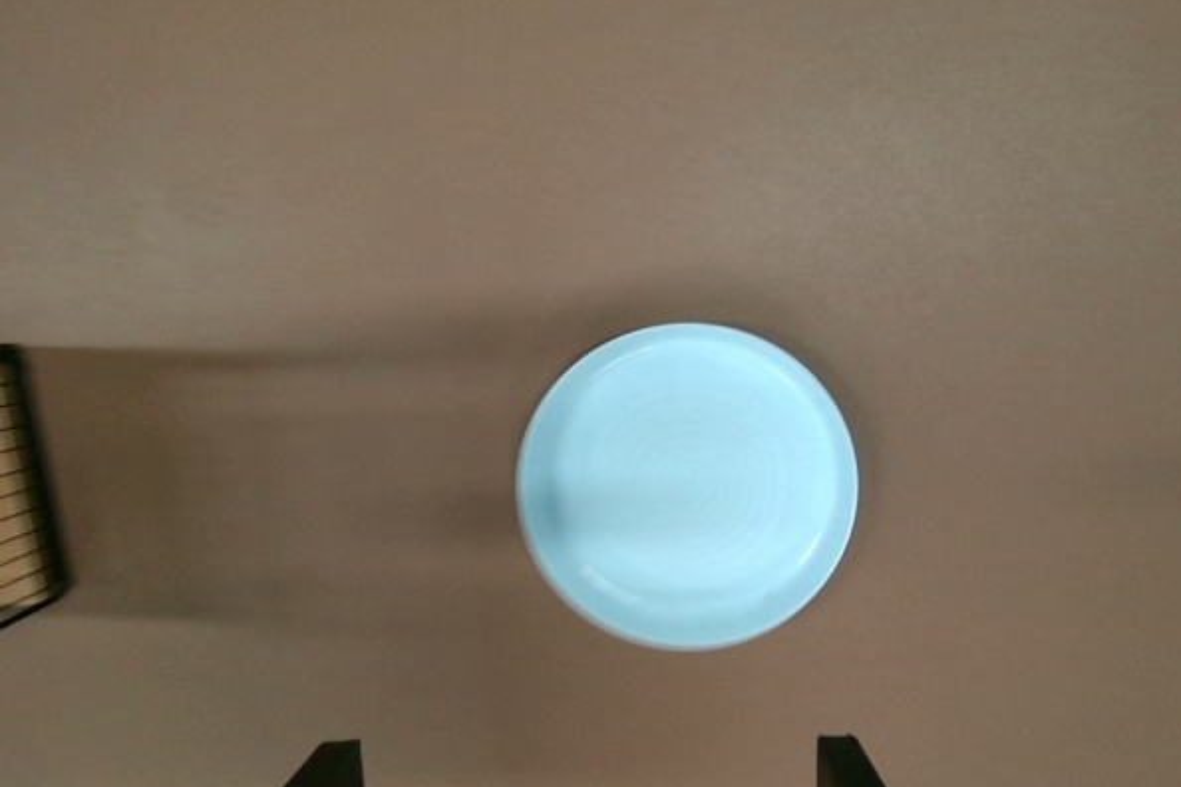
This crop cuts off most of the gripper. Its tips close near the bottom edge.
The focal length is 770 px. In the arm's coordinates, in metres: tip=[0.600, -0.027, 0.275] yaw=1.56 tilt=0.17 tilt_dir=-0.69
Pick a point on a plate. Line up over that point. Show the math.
Plate: at (686, 464)
Going straight down, the gripper lands at: (670, 454)
Offset right in the image ≈ 0.009 m
Offset up in the image ≈ -0.006 m
Image right, in the arm's axes = (cos(yaw), sin(yaw)) = (cos(1.56), sin(1.56)) = (0.011, 1.000)
Image up, in the arm's axes = (-sin(yaw), cos(yaw)) = (-1.000, 0.011)
Move = offset right × image right + offset up × image up = 0.009 × (0.011, 1.000) + (-0.006) × (-1.000, 0.011) = (0.006, 0.009) m
Goal = tip + move = (0.600, -0.027) + (0.006, 0.009) = (0.606, -0.018) m
Distance to move = √(0.006² + 0.009²) = 0.011 m
Already lined up (within 0.02 m)? 0.011 < 0.02, so yes
